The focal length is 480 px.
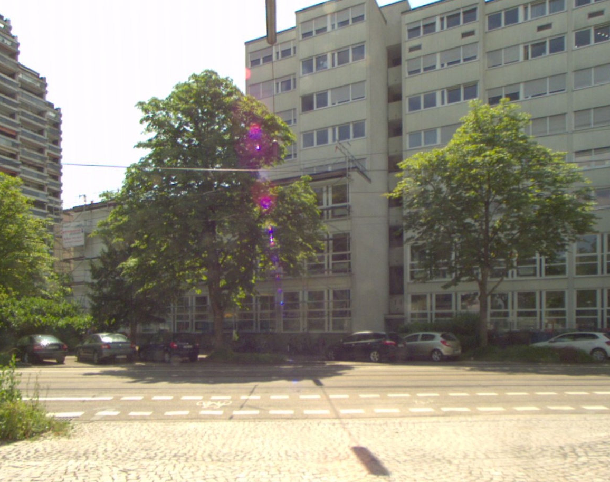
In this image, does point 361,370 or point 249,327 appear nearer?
point 361,370

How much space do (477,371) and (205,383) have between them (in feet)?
33.8

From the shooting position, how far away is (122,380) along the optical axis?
15.1m

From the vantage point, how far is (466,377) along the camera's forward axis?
15599 millimetres

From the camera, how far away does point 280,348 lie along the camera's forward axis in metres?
31.4

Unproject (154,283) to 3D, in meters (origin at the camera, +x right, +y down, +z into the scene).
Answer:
(-8.54, 2.43, 27.02)

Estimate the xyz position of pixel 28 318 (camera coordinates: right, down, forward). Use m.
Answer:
(-16.73, 4.64, 28.14)

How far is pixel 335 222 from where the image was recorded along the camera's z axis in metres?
32.4

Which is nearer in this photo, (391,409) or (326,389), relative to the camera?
(391,409)

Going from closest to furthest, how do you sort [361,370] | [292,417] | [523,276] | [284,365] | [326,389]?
[292,417] < [326,389] < [361,370] < [284,365] < [523,276]

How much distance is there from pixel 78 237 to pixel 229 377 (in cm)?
2786

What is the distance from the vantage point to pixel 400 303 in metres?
37.6

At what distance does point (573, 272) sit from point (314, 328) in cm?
1818

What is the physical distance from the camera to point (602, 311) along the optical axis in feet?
107

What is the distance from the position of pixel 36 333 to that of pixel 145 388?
61.5ft

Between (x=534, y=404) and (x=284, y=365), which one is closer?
(x=534, y=404)

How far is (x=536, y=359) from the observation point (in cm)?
2177

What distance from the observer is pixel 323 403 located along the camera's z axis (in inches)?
423

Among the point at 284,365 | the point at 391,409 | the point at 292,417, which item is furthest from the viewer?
the point at 284,365

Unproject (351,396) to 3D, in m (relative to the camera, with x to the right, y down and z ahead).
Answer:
(1.19, 3.90, 11.67)

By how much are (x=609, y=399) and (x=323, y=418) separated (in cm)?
709

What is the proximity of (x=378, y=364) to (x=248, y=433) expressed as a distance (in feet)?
49.8

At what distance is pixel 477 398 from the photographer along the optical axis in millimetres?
11129
